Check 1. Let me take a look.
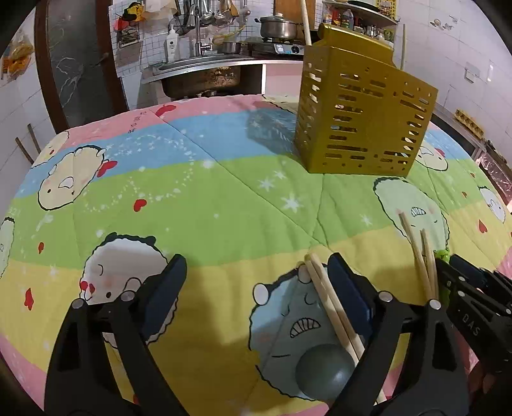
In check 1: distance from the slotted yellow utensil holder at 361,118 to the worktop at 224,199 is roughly 0.151 meters
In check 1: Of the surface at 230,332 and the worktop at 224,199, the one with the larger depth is the worktop at 224,199.
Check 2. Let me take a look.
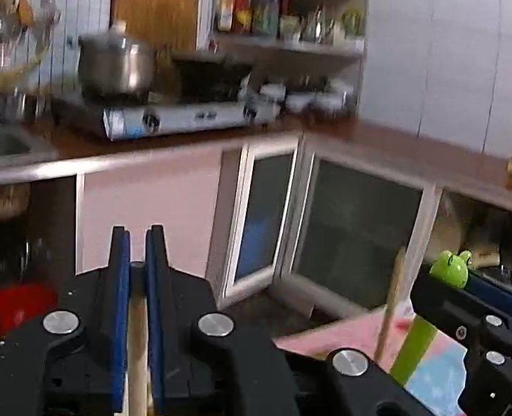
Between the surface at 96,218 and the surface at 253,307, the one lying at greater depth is the surface at 253,307.
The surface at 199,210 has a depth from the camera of 1.412 meters.
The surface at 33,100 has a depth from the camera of 1.203 meters.
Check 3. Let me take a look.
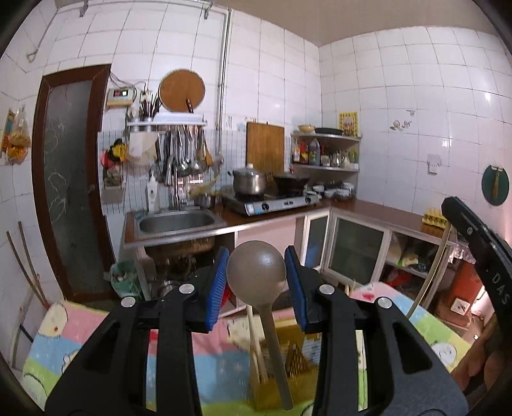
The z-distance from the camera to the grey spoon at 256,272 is 0.105 meters.
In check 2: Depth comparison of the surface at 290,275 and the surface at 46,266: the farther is the surface at 290,275.
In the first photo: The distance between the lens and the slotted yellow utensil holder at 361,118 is 0.156 meters.
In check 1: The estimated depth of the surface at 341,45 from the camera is 0.158 meters.
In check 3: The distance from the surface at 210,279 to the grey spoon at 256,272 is 0.029 meters.
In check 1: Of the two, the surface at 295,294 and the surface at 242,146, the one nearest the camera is the surface at 295,294.
